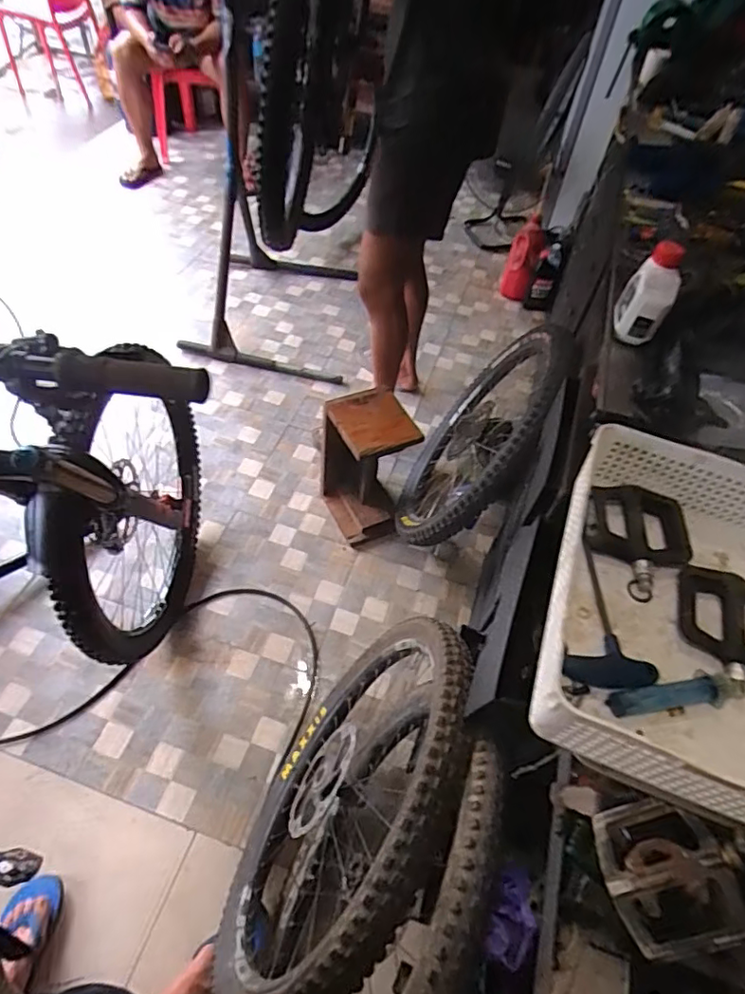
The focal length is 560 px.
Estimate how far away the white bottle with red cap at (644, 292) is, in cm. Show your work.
Endpoints: (681, 245), (619, 342)
Real size ≈ 19.0 cm
Apparent size = √((681 − 619)² + (342 − 245)²) = 115 px
Depth = focal length × real size ÷ apparent size = 560 × 19.0 ÷ 115 = 92.5 cm
